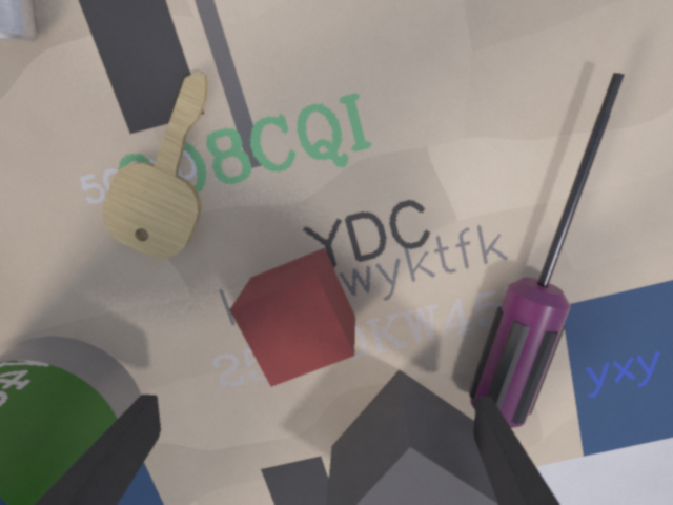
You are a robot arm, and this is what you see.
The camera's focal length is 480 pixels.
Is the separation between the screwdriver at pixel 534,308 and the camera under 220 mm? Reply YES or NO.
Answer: YES
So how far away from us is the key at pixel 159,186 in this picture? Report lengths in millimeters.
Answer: approximately 136 mm
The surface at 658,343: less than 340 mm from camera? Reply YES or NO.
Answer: YES
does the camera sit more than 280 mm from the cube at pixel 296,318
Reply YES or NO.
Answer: NO
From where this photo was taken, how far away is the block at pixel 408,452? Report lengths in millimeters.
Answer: approximately 118 mm
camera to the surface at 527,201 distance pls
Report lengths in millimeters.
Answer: approximately 135 mm
